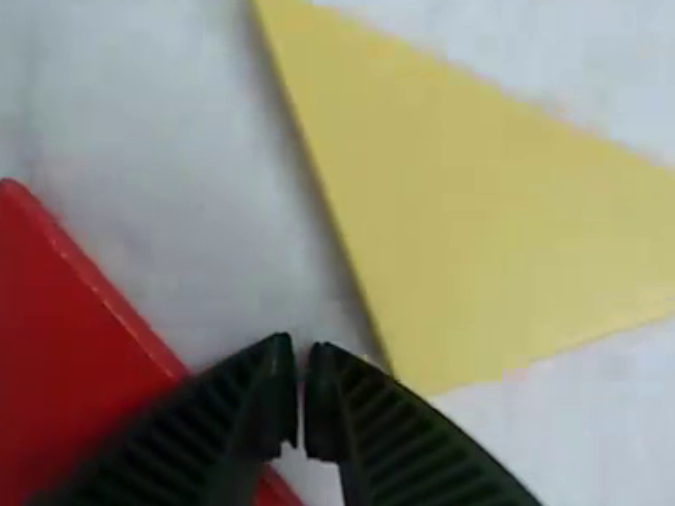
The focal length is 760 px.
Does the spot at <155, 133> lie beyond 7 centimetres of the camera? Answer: Yes
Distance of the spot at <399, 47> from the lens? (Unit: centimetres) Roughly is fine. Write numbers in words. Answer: Twelve centimetres
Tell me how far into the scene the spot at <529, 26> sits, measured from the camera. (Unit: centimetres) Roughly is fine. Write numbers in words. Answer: Twelve centimetres
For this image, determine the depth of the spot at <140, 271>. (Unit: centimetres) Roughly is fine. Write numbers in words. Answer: Twelve centimetres
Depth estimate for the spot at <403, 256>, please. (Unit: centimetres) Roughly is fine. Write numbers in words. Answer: Twelve centimetres
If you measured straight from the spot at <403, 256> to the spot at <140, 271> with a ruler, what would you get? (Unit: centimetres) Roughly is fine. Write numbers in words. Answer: Four centimetres
